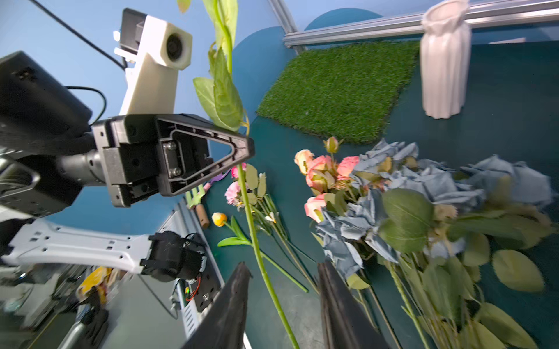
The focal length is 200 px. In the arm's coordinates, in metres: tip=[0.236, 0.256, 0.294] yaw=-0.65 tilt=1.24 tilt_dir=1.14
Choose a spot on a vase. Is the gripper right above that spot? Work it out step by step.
Vase: pixel (445, 46)
Where the gripper would land: (383, 322)
Gap right in the image: about 0.199 m
Gap up in the image: about 0.280 m
Image right, in the arm's axes = (cos(yaw), sin(yaw)) = (cos(-0.65), sin(-0.65)) = (0.796, -0.605)
Image up, in the arm's axes = (-sin(yaw), cos(yaw)) = (0.605, 0.796)
Move = gap right * image right + gap up * image up = 0.199 * (0.796, -0.605) + 0.280 * (0.605, 0.796) = (0.328, 0.102) m
New position = tip + move = (0.236, 0.256) + (0.328, 0.102) = (0.564, 0.358) m
Distance to move = sqrt(0.328^2 + 0.102^2) = 0.343 m
Lined up (within 0.02 m)? 0.343 >= 0.02, so no
